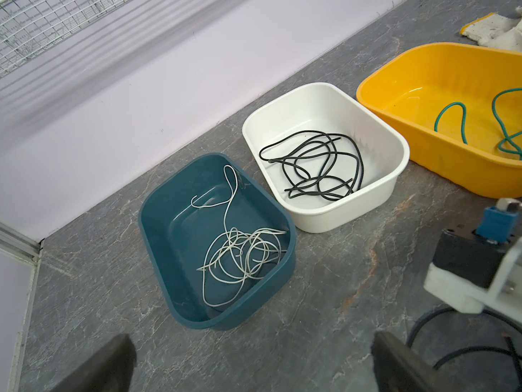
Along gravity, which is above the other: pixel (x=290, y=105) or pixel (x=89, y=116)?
pixel (x=89, y=116)
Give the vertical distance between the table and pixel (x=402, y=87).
0.021 m
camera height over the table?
0.289 m
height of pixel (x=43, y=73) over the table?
0.226 m
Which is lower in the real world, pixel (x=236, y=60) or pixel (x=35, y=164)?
pixel (x=236, y=60)
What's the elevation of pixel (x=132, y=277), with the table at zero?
0.000 m
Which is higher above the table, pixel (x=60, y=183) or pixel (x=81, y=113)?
pixel (x=81, y=113)
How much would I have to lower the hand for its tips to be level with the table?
0.190 m
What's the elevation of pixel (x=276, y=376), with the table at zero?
0.000 m
